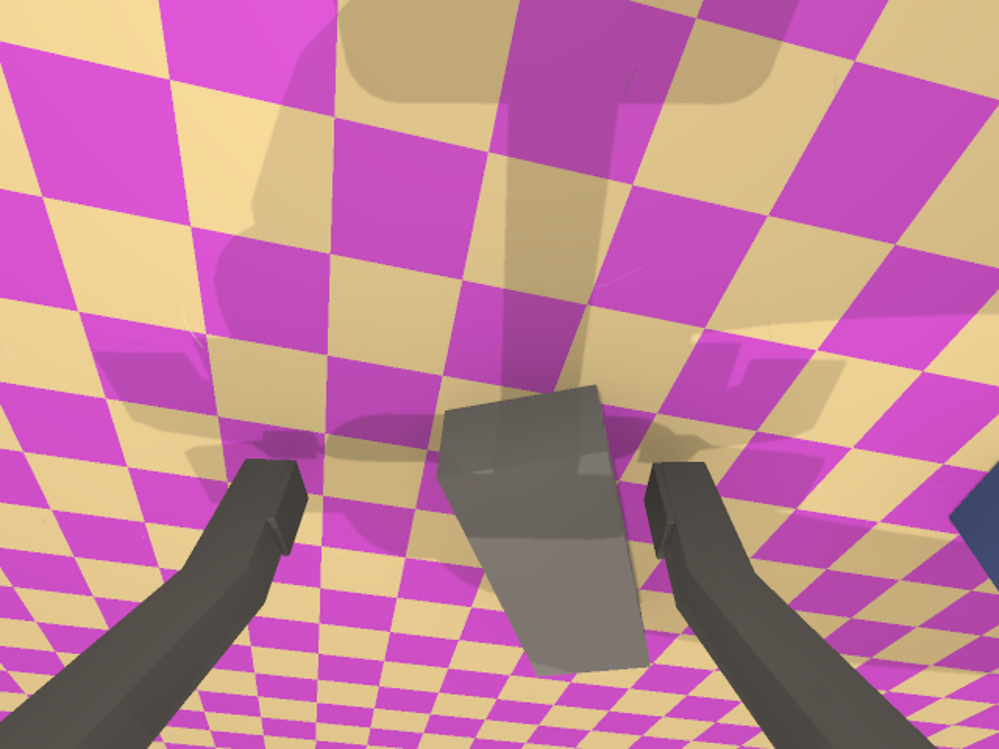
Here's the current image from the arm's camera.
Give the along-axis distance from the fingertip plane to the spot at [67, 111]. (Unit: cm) 0.8
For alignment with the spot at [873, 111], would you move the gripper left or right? right
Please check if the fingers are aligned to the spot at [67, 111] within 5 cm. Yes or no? No.
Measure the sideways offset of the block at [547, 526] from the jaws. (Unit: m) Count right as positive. 0.014
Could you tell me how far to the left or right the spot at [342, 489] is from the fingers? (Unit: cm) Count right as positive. -3.1
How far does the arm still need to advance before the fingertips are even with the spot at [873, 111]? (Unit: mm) 7
